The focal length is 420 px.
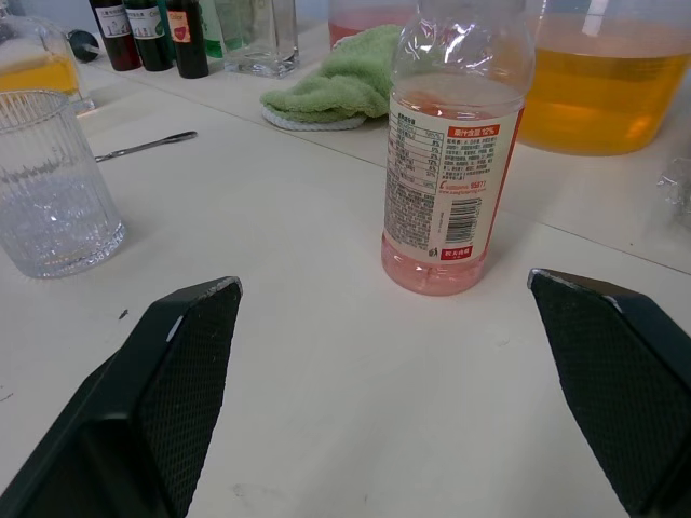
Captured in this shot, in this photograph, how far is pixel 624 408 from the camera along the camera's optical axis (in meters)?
0.070

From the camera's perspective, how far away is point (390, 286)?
250 mm

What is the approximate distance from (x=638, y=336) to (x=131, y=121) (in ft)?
1.618

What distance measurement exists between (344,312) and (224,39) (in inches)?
18.84

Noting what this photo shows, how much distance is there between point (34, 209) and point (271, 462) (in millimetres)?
193

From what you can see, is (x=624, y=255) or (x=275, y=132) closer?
(x=624, y=255)

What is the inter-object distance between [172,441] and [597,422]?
74 millimetres

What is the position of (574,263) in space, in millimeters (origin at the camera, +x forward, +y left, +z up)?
(261, -141, -5)

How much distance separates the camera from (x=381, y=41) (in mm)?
411

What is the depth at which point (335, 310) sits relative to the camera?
0.775 ft

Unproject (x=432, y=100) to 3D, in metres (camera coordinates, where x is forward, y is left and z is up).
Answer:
(0.184, -0.037, 0.067)

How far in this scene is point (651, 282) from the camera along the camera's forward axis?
0.249 m

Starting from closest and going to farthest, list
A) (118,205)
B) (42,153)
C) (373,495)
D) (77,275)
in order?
1. (373,495)
2. (42,153)
3. (77,275)
4. (118,205)

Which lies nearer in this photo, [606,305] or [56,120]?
[606,305]

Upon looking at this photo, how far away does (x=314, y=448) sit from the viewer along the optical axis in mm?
176

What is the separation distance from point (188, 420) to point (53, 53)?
19.45 inches

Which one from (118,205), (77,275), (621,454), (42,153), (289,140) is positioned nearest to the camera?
(621,454)

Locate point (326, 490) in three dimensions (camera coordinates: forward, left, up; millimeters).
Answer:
(163, 8, -91)

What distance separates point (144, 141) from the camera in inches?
16.02

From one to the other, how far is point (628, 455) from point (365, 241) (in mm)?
220

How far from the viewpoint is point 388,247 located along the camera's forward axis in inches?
9.69

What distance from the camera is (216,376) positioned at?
0.085 m

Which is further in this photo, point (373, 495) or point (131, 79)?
point (131, 79)
